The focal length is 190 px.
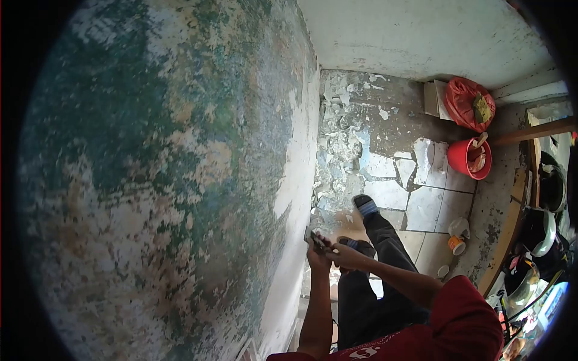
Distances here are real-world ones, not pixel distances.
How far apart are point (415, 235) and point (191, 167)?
4.328ft

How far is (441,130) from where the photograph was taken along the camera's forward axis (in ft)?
2.98

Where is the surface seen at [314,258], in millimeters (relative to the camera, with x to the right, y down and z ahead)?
(43, 210, 512)

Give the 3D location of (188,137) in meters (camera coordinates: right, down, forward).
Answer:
(-0.131, -0.059, 0.185)

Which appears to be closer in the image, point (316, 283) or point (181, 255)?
point (181, 255)

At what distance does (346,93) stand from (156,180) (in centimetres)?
110.5

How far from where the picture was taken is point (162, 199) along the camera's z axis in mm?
158

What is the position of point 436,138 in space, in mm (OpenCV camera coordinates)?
(902, -315, 938)

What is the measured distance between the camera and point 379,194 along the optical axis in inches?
42.61

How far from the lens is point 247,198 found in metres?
0.36

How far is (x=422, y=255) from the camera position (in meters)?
1.06

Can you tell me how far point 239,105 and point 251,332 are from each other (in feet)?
1.90

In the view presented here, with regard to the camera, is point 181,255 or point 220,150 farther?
point 220,150

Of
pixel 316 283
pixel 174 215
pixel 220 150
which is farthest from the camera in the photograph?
pixel 316 283

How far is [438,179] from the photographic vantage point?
97.9cm

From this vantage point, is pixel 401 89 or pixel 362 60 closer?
pixel 362 60

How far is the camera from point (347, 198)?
1136 millimetres

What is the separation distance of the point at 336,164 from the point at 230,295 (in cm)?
95.9

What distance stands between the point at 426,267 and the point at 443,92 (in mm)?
1205

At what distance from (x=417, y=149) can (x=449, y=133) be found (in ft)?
0.97

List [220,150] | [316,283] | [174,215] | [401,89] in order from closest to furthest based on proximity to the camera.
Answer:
[174,215]
[220,150]
[316,283]
[401,89]

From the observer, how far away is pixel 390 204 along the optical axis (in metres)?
1.07

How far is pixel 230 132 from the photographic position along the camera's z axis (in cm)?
26.9
